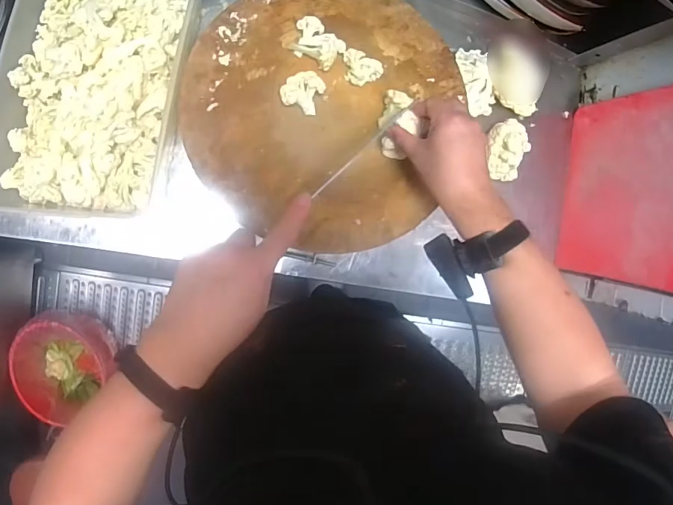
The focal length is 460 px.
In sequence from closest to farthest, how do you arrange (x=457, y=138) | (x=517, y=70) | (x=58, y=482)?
(x=58, y=482)
(x=457, y=138)
(x=517, y=70)

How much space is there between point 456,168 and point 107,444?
15.82 inches

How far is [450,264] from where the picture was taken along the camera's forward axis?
46.9cm

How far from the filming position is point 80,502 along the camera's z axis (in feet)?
0.93

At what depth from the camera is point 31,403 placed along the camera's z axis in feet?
3.20

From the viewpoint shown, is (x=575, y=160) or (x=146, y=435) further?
(x=575, y=160)

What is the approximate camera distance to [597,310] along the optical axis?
1759 millimetres

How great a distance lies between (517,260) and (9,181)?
595 millimetres

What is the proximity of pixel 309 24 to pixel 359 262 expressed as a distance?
13.27 inches

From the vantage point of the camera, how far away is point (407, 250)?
0.68 m

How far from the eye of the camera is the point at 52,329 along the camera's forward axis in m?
0.96

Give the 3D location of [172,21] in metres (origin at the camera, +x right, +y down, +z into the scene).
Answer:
(-0.197, -0.288, 0.490)

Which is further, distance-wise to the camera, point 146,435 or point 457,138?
point 457,138

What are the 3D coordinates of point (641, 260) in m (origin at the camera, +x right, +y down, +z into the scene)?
(0.423, 0.002, 0.539)

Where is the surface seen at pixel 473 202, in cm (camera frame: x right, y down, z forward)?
(13.3, -5.0, 43.3)

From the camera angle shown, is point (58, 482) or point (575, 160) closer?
point (58, 482)

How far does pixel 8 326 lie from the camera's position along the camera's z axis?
0.97 metres

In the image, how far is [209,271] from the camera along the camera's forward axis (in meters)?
0.37

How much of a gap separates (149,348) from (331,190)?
0.938 ft

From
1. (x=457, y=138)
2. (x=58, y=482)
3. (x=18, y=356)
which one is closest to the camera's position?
(x=58, y=482)

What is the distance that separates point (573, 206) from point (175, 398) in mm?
665

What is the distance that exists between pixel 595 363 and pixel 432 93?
37.9cm

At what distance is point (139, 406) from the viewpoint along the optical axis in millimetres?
334
